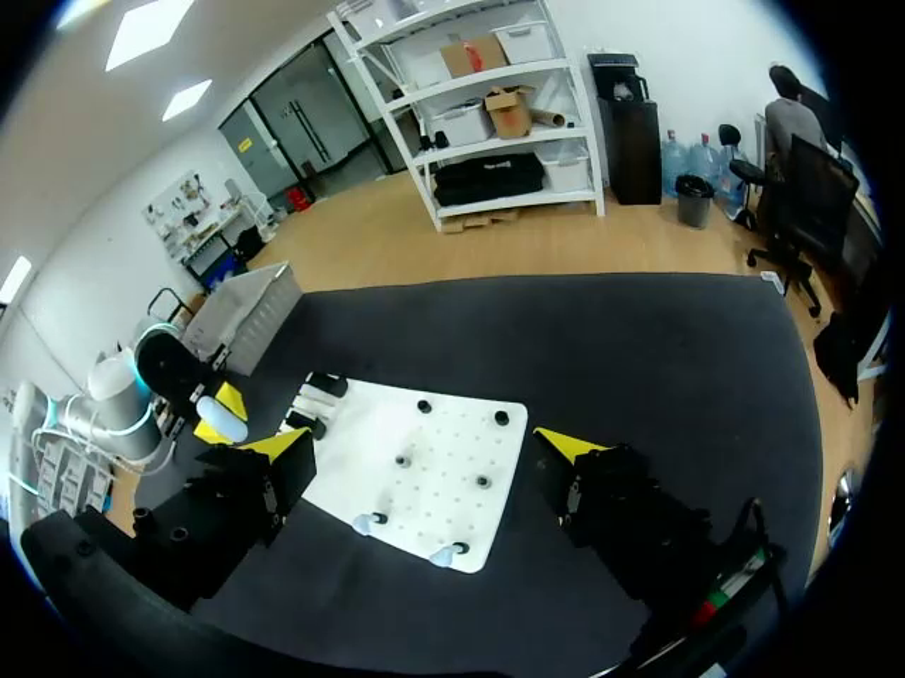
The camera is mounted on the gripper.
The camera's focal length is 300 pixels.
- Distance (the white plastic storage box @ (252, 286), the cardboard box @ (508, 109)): 1.429 meters
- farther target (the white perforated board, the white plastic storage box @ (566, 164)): The white plastic storage box
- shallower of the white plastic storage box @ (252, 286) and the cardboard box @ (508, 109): The white plastic storage box
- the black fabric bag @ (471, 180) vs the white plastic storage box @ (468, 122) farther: The black fabric bag
